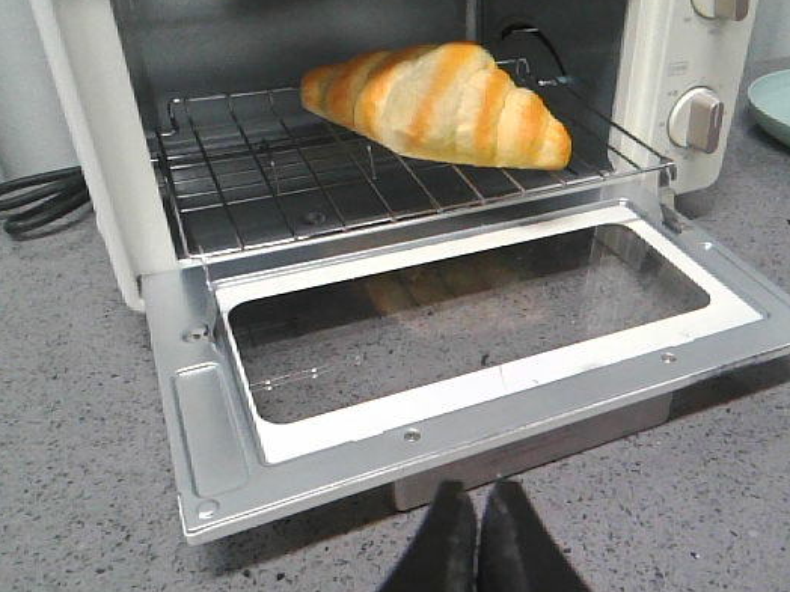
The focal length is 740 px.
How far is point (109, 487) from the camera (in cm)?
30.7
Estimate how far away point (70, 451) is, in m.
0.32
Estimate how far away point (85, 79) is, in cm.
28.6
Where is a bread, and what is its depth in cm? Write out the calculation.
Position in the image: (433, 101)
Edges: (432, 158), (442, 44)
Span in the image = √((442 - 432)² + (158 - 44)²) = 114 px
True span ≈ 5.8 cm
Distance from the camera = focal length × true span / span in the image = 740 × 5.8 / 114 = 37.6 cm
